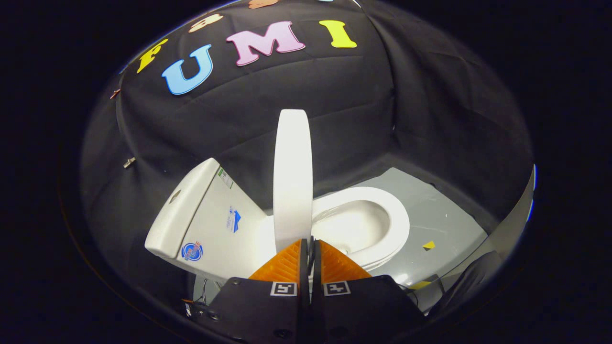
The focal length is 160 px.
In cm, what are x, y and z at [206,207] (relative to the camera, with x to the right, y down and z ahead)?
(-23.4, 7.6, 29.4)

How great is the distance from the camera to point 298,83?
0.633 meters

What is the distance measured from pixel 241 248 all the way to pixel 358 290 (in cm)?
36.0

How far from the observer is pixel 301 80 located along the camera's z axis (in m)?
0.628

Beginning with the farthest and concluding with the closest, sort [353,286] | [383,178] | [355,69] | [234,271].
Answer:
[383,178], [355,69], [234,271], [353,286]

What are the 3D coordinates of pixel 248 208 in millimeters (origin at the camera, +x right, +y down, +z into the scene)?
(-196, 110, 463)

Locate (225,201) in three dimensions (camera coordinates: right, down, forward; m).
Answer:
(-0.226, 0.071, 0.372)

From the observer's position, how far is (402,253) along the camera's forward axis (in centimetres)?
60.0

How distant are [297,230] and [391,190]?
0.980 metres

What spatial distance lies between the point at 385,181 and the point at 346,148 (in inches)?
15.36

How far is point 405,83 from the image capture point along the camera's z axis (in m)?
0.637

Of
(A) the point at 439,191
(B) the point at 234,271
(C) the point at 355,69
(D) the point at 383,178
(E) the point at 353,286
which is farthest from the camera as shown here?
(D) the point at 383,178

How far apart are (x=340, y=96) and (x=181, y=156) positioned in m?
0.993

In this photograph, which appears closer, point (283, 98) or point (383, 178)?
point (283, 98)

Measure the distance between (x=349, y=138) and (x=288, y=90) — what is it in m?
0.483

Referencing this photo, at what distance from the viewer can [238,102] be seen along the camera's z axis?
0.622 m

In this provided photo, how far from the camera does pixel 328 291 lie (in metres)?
0.058

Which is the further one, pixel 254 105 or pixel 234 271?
pixel 254 105

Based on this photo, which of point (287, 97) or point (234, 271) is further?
point (287, 97)

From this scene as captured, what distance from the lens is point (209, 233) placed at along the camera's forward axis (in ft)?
0.863

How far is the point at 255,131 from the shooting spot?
74.4 centimetres

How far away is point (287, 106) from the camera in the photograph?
2.302 ft

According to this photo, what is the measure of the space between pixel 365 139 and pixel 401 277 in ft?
3.090
